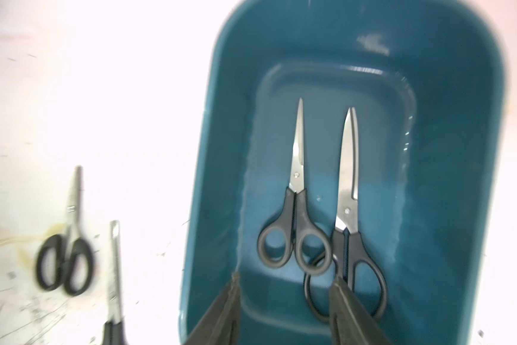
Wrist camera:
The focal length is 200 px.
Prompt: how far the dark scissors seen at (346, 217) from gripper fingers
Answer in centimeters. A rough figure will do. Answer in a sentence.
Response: The gap between the jaw tips and the dark scissors seen at (346, 217) is about 9 centimetres.

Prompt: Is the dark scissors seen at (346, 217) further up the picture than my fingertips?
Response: Yes.

